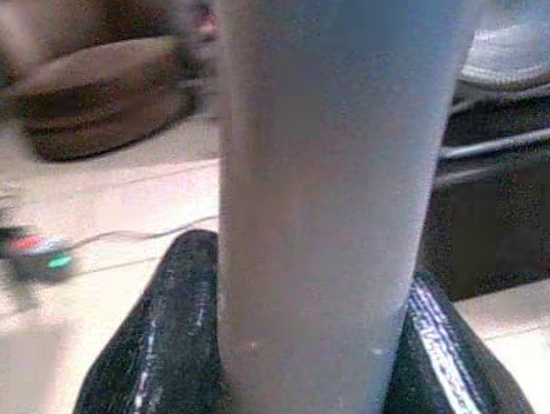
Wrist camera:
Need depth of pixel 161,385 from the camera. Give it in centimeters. 5.8
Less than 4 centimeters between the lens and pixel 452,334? nope
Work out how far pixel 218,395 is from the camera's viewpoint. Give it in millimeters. 62
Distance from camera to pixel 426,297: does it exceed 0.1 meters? nope
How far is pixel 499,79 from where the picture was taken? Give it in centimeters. 100.7
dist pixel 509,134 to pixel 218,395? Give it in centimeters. 107.2
